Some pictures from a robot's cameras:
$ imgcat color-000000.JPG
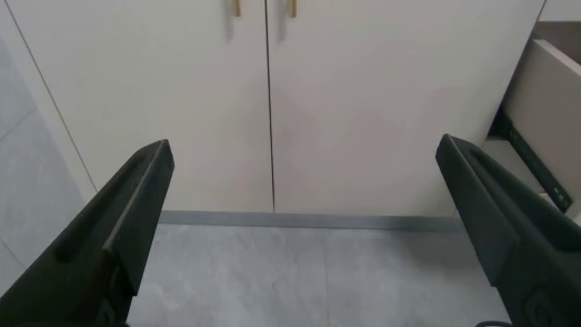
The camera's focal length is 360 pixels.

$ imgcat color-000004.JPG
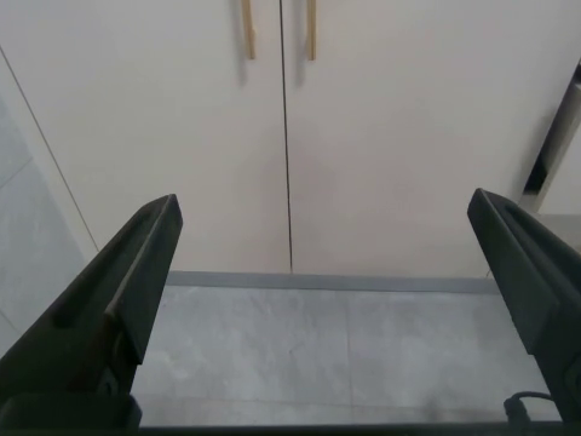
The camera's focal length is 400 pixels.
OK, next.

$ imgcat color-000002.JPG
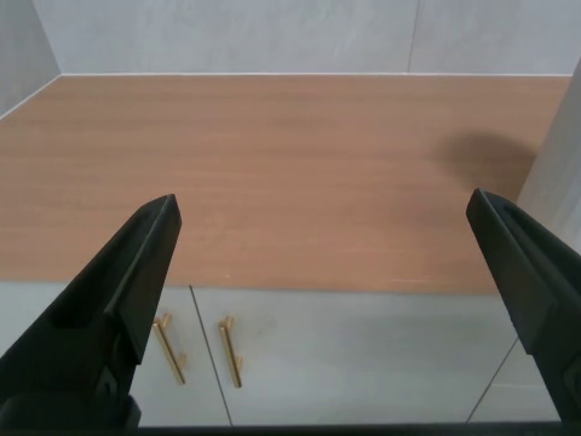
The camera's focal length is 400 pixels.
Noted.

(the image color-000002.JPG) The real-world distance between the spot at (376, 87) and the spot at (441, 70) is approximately 168 mm.
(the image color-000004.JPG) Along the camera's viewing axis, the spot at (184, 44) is 540 mm out.
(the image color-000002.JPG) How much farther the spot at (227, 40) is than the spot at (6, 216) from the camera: 328 mm.
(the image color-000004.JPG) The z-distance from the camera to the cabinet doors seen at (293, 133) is 627 mm.
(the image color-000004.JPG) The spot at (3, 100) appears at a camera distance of 603 mm.
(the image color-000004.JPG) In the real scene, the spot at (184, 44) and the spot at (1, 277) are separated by 460 mm, point to point.
